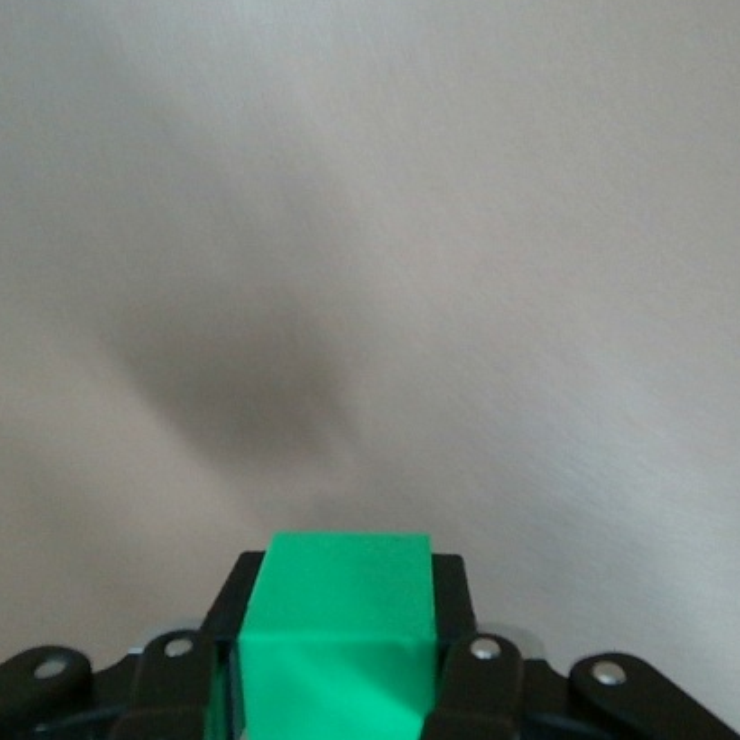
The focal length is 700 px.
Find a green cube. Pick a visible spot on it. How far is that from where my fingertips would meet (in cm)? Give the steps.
Where the fingertips would meet: at (349, 624), depth ≈ 16.4 cm
Green cube: at (340, 656), depth ≈ 11.5 cm
Ahead = object depth - fingertip depth = 11.5 - 16.4 = -4.9 cm
Right of the fingertips ≈ 0.2 cm
Down from the fingertips ≈ -1.4 cm
Distance = √(ahead² + right² + down²) = √((-4.9)² + 0.2² + (-1.4)²) = 5.1 cm
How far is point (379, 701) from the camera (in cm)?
11.7
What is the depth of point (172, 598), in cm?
21.7
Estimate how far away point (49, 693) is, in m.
0.105
